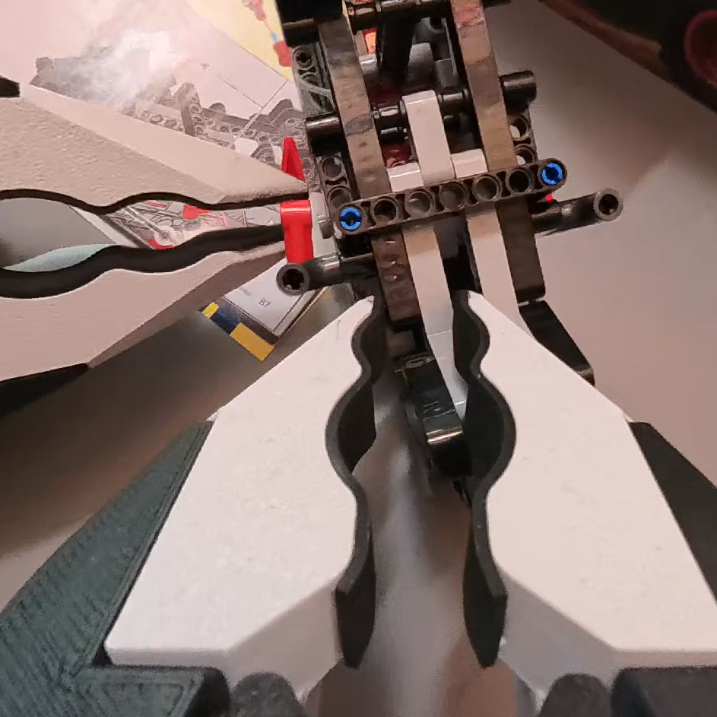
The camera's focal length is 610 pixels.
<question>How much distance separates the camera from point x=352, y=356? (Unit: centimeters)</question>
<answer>11.1</answer>
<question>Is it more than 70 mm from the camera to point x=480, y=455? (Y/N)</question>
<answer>Y.</answer>
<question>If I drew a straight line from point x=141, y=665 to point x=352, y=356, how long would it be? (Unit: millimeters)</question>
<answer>60</answer>
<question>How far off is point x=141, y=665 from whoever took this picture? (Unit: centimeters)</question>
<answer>6.5</answer>
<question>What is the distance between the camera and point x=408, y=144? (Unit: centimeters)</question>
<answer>15.2</answer>
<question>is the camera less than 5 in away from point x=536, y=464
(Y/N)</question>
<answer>Y.</answer>
